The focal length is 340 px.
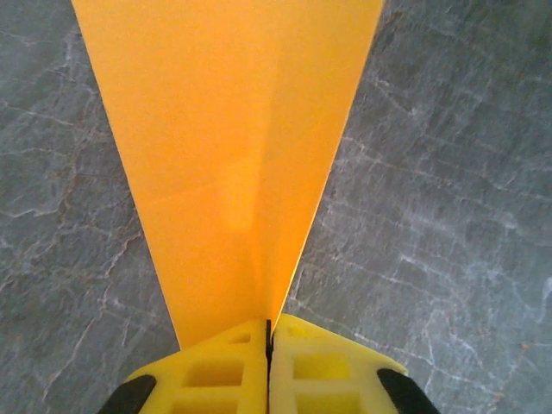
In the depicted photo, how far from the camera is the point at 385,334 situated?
0.098 meters

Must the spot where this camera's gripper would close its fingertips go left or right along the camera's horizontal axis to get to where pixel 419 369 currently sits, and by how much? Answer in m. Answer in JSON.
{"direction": "right", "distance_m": 0.041}

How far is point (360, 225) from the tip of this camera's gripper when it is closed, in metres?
0.040

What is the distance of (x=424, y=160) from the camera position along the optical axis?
0.109 m

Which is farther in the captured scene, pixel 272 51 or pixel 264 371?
pixel 272 51

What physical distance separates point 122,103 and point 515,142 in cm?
12.9

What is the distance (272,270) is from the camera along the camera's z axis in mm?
97

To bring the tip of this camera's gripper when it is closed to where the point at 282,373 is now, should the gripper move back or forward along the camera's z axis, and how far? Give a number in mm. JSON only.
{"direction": "back", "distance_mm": 31}

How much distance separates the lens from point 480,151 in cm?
11.1

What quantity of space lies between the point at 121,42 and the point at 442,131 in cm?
10.9

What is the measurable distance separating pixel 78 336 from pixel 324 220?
3.04 inches

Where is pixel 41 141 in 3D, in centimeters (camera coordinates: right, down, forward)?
(-7.1, -2.1, 10.3)

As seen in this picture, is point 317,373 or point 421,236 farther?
point 421,236

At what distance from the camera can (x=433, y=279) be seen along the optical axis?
10.1 centimetres

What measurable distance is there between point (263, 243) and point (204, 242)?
0.017 metres

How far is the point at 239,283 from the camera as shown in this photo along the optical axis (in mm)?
96

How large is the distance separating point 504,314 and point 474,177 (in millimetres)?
43

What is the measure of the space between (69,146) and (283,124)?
0.217ft

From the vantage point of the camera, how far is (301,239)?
3.97 inches

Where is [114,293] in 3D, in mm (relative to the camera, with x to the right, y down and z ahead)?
(-45, 24, 96)

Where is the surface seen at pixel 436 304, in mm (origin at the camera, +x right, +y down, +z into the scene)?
(49, 29, 100)

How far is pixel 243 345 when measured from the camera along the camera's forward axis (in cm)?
7.4

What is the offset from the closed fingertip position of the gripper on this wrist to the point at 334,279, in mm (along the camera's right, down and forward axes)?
(17, -14, 6)

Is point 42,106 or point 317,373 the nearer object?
point 317,373

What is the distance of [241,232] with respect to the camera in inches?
3.88
